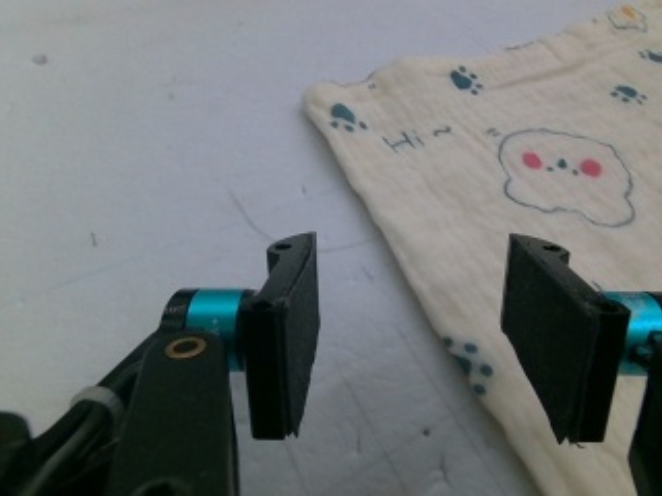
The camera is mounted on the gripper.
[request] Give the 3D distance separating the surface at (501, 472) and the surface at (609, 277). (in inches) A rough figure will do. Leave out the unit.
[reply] 3
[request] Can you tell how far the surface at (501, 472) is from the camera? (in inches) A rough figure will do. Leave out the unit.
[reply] 4
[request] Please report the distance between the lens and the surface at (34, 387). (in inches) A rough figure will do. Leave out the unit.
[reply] 4
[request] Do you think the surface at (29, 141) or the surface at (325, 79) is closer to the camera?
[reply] surface at (29, 141)
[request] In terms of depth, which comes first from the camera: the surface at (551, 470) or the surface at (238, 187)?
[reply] surface at (551, 470)
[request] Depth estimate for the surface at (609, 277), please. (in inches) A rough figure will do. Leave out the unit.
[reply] 5
